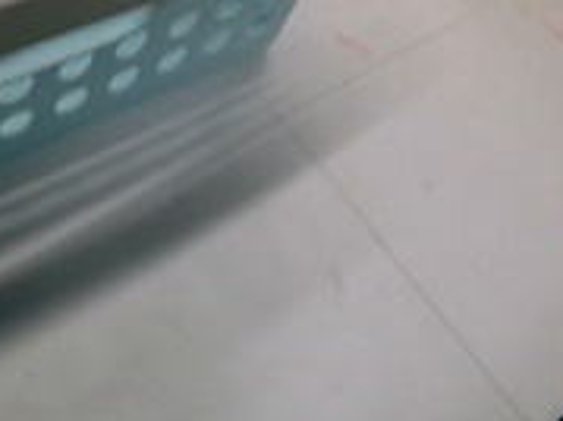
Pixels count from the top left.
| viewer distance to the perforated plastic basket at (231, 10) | 17 centimeters |
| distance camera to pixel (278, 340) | 18 centimeters |
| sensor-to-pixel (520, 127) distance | 23 centimeters |
